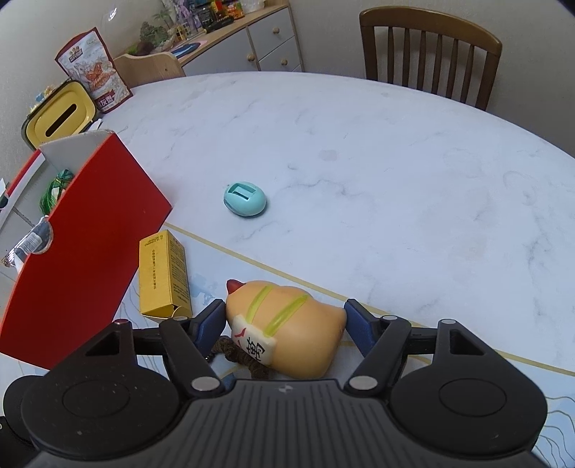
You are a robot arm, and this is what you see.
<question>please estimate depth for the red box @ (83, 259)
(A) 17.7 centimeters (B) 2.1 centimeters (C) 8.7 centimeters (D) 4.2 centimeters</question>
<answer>A</answer>
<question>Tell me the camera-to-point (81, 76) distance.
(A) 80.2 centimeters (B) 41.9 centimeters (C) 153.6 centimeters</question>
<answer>B</answer>
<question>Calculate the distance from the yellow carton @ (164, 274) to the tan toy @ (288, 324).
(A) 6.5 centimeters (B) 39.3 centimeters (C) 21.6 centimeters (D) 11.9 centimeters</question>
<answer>D</answer>
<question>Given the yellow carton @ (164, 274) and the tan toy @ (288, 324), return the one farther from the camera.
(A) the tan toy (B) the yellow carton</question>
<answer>B</answer>
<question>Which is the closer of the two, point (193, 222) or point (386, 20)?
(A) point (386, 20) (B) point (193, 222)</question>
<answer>B</answer>
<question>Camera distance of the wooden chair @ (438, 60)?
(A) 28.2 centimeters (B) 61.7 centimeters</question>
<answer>B</answer>
